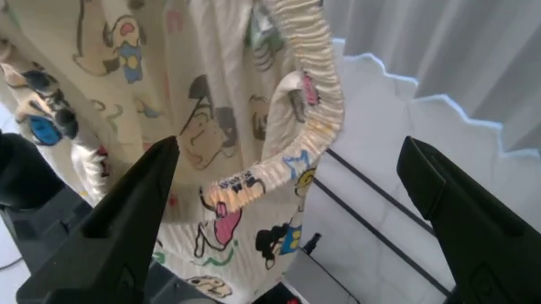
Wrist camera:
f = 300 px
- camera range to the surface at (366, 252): 102.4 cm
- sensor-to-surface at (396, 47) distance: 131.9 cm
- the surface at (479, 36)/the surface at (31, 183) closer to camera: The surface at (31, 183)
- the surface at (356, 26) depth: 138.5 cm
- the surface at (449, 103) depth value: 130.8 cm
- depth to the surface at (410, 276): 97.5 cm
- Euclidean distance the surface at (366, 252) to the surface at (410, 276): 15.4 cm
